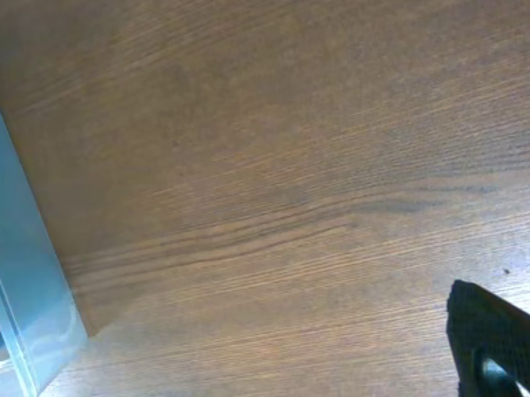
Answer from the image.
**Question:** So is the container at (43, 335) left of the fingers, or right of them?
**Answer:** Should be left.

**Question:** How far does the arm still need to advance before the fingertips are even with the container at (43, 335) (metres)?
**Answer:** Roughly 0.188 metres ahead of the tips.

